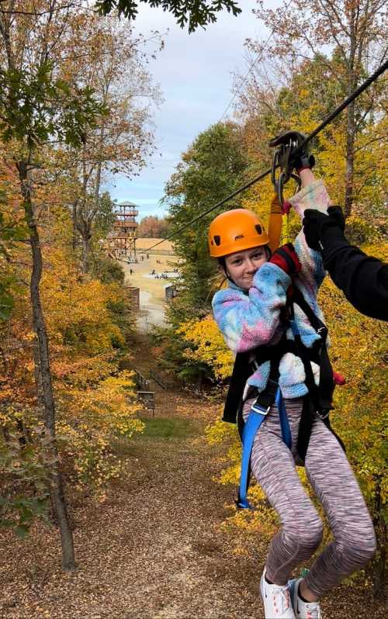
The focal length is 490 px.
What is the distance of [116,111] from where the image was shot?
17.3 meters

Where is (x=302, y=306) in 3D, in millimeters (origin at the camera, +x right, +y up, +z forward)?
(558, 18, 2520)

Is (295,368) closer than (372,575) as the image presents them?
Yes

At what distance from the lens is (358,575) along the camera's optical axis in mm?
8562

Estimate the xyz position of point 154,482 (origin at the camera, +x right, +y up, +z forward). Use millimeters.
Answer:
(-1485, -6417, 18172)

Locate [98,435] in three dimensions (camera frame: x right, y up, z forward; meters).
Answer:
(-2.26, -3.00, 11.64)

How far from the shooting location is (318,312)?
8.45 ft

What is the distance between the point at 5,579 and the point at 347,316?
32.1ft

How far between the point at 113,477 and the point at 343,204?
1258cm

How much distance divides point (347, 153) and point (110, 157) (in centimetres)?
610

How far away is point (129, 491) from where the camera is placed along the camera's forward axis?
17.3 meters

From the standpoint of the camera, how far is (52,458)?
4535 mm

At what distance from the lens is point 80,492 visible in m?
16.6

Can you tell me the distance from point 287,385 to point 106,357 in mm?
16552

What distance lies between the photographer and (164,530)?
14.3 metres

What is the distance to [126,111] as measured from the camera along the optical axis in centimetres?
1986

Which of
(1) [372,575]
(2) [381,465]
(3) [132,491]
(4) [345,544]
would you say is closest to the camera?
(4) [345,544]

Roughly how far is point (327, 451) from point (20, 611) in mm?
10241

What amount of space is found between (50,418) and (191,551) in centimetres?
541

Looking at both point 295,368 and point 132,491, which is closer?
point 295,368

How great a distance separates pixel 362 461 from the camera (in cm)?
663

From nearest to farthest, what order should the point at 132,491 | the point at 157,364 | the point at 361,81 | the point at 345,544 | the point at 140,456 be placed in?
the point at 345,544
the point at 361,81
the point at 132,491
the point at 140,456
the point at 157,364
